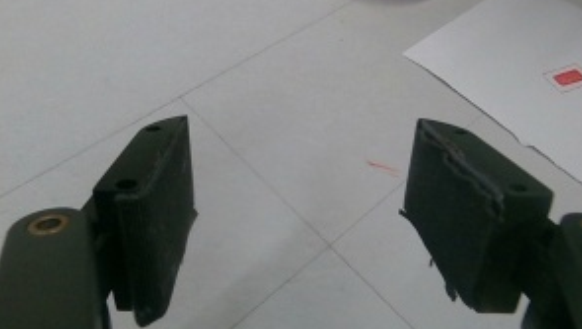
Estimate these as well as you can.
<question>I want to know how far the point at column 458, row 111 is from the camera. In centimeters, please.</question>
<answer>about 19.4 centimeters</answer>
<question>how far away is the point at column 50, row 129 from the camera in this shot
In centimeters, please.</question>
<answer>about 17.1 centimeters</answer>
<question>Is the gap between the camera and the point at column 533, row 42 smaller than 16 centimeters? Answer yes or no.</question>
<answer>no</answer>
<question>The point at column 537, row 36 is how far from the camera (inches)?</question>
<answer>about 9.0 inches</answer>
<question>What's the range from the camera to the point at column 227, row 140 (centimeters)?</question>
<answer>about 17.5 centimeters</answer>
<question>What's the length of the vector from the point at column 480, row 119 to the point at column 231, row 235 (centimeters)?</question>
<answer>about 12.1 centimeters</answer>
